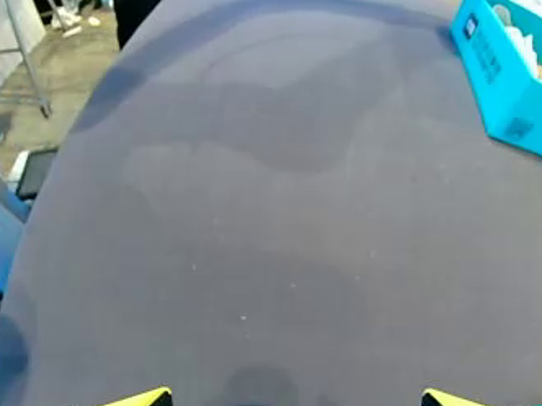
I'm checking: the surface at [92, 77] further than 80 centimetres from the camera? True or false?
true

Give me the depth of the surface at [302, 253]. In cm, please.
36.2 centimetres

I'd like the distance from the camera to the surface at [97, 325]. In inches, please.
12.5 inches

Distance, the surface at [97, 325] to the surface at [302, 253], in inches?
9.3 inches

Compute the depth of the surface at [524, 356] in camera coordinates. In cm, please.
29.8 centimetres

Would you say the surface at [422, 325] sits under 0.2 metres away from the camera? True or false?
false

